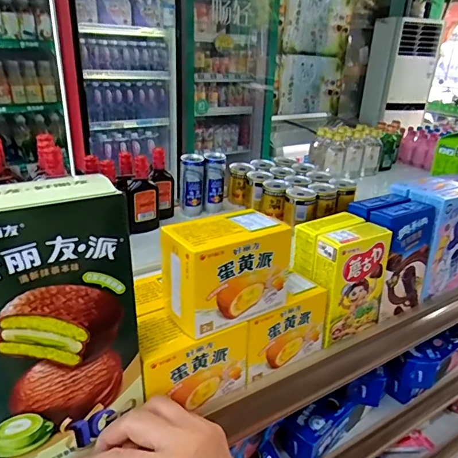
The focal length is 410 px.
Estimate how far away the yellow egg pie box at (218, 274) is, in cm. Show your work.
Edges: (161, 269), (290, 269)
Physical size ≈ 12.2 cm
Size in the image = 290 − 161 = 129 px
Depth = focal length × physical size ÷ size in the image = 410 × 12.2 ÷ 129 = 38.8 cm
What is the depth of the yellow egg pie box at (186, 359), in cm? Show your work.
Edges: (140, 354), (247, 354)
Physical size ≈ 10.4 cm
Size in the image = 247 − 140 = 107 px
Depth = focal length × physical size ÷ size in the image = 410 × 10.4 ÷ 107 = 39.9 cm
